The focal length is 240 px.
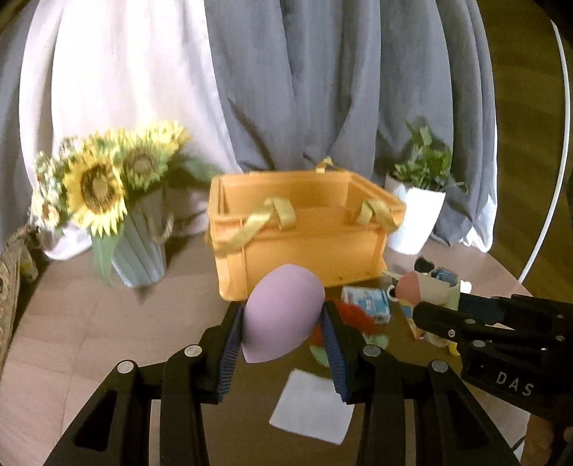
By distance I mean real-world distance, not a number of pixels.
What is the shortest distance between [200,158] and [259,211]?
0.785ft

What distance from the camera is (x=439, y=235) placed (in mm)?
527

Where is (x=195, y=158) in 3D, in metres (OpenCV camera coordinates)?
(-0.175, -0.146, 0.417)

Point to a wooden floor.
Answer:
(528, 102)

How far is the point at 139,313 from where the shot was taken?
29.9 centimetres

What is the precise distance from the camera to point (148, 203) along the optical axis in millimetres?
291

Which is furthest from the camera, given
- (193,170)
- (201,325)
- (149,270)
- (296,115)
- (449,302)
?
(296,115)

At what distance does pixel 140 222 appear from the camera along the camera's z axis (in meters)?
0.29

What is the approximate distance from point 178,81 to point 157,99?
0.06 meters

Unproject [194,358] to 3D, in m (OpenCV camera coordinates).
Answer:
(-0.032, 0.043, 0.068)

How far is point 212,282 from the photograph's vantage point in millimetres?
374

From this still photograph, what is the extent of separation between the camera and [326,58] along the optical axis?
0.39 metres

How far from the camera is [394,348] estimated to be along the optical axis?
26.6 centimetres

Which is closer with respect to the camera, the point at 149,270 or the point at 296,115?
the point at 149,270

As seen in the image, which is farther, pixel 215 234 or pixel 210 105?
pixel 210 105

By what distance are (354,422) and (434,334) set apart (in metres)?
0.15

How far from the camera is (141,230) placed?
299mm

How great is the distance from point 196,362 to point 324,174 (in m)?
0.44
